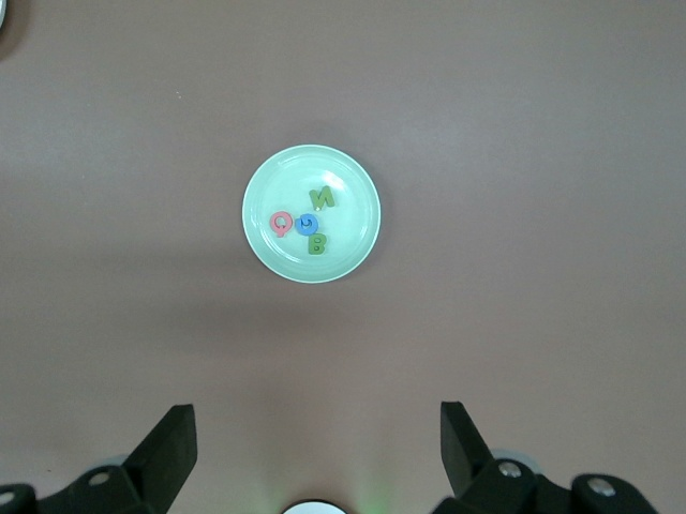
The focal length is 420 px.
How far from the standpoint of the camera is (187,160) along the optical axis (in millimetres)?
610

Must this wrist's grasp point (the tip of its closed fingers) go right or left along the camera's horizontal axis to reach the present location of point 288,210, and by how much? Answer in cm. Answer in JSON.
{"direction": "left", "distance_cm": 7.3}

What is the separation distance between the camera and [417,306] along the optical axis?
0.64 metres

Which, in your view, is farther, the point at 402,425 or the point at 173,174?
the point at 402,425

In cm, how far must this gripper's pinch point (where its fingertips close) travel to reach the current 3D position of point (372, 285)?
47.3

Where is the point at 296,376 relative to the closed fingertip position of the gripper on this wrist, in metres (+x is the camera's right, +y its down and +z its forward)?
(-0.067, 0.128, 0.498)

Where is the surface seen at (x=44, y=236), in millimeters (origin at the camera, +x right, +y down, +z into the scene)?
(-465, -35, 635)

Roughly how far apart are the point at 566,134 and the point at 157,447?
643 mm

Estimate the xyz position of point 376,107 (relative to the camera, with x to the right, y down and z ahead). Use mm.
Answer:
(45, -216, 591)

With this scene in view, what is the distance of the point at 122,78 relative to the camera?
59.3 cm

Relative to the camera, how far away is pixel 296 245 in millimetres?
622

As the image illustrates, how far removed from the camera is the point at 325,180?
60.7cm

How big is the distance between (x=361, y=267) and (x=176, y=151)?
324 millimetres

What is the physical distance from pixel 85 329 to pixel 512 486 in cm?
72.5

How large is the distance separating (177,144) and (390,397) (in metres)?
0.51

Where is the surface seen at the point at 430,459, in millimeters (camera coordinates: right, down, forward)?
(140, 332, 680)

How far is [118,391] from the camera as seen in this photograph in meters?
0.67

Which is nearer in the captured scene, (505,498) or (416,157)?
(505,498)

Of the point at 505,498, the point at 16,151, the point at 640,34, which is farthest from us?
the point at 16,151

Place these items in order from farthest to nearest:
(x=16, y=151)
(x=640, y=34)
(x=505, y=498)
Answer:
(x=16, y=151)
(x=640, y=34)
(x=505, y=498)

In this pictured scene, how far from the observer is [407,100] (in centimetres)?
58.8

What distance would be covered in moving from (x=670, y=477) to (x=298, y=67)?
2.860 feet

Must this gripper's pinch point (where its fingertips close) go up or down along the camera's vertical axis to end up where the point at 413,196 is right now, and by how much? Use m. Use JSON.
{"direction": "up", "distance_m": 0.151}

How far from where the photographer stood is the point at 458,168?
23.69 inches

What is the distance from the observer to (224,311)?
64.7 cm

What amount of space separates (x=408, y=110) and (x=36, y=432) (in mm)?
796
